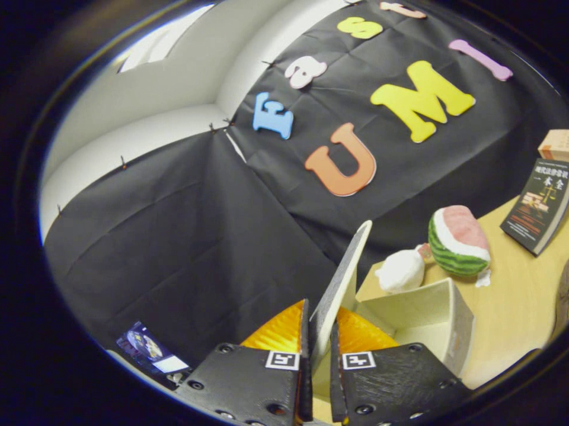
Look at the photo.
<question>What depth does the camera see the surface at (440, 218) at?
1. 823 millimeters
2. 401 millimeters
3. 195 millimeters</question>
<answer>2.</answer>
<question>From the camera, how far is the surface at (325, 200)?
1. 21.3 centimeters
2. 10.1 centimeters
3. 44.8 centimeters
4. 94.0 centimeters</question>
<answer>4.</answer>
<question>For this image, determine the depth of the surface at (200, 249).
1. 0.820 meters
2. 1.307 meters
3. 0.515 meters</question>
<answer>1.</answer>
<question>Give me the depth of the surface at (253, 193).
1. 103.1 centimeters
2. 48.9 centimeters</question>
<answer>1.</answer>
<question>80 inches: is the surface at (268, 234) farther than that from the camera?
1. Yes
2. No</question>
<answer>2.</answer>
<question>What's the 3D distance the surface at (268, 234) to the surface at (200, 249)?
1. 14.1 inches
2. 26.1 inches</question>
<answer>1.</answer>
